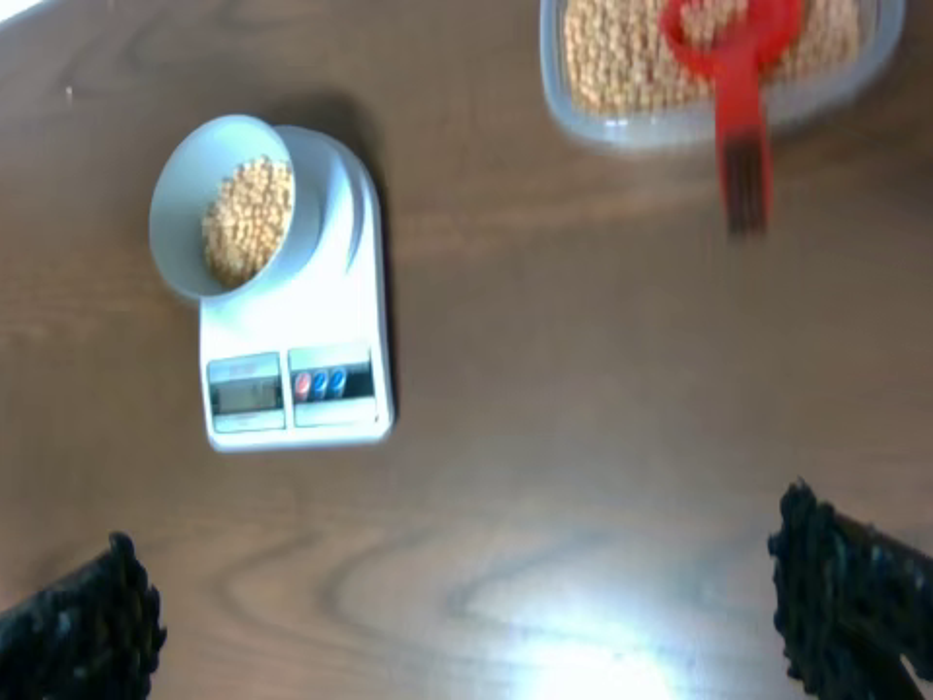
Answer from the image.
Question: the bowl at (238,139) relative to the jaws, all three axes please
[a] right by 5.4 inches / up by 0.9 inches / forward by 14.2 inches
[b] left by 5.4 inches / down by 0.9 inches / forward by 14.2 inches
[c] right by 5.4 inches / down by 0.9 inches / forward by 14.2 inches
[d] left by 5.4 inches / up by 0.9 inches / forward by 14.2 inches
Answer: d

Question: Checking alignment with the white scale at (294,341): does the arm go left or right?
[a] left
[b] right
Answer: a

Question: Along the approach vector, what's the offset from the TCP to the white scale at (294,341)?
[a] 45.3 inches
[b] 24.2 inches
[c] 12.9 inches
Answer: c

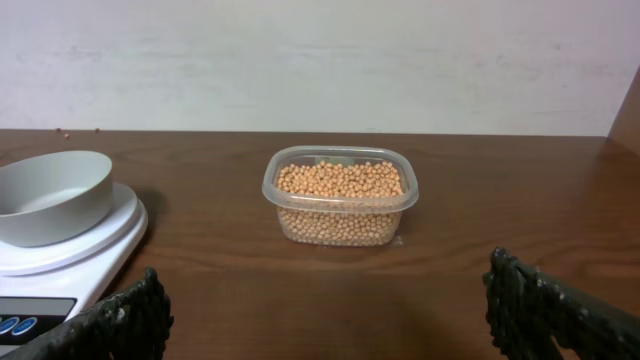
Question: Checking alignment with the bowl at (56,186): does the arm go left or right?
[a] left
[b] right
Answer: a

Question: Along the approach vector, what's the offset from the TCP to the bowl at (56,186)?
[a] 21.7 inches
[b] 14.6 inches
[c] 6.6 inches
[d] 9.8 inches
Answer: d

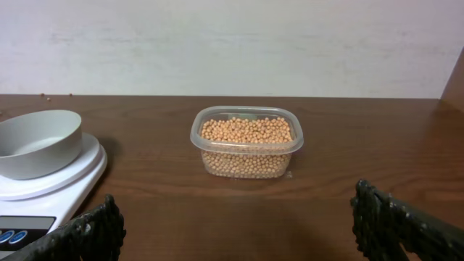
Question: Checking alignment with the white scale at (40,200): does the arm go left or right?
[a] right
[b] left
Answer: b

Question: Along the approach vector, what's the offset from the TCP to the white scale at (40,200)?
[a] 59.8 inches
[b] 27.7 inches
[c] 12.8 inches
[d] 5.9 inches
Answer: d

